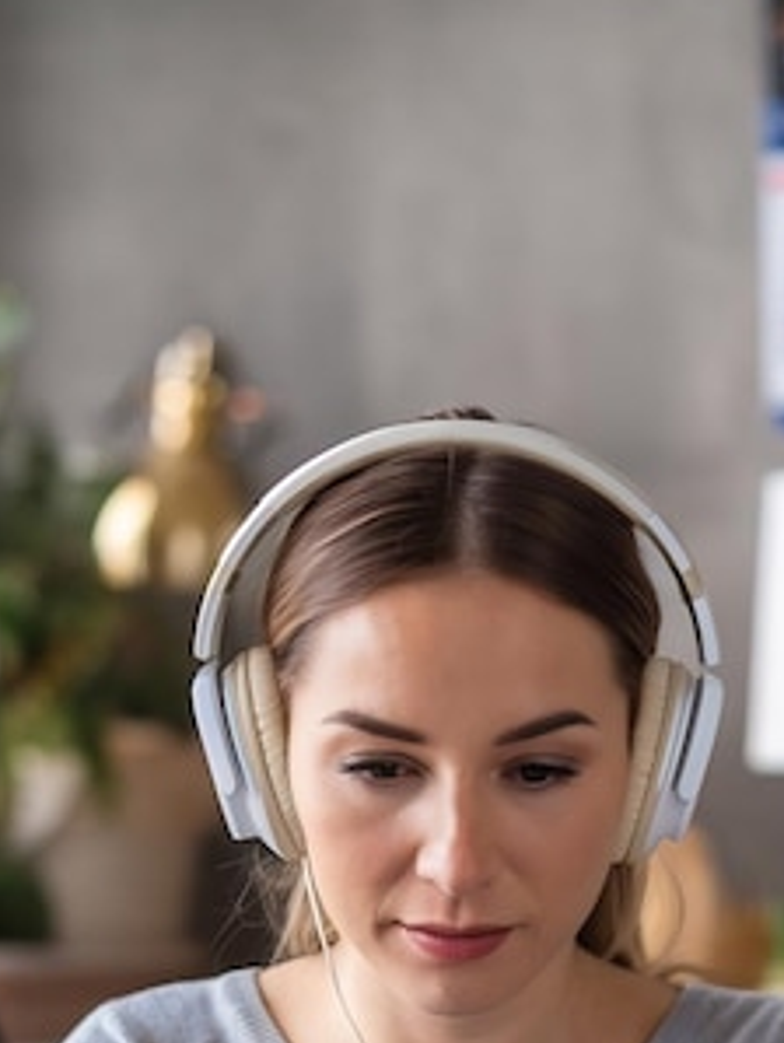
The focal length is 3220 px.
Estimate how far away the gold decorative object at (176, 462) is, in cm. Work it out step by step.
Opposite edges: (214, 335), (118, 591)
Physical size: about 40.5 cm
Size in the image = sqrt((214 - 118)^2 + (591 - 335)^2) = 273 px
Distance from the camera = focal length * physical size / size in the image = 3220 * 40.5 / 273 = 477.7 cm
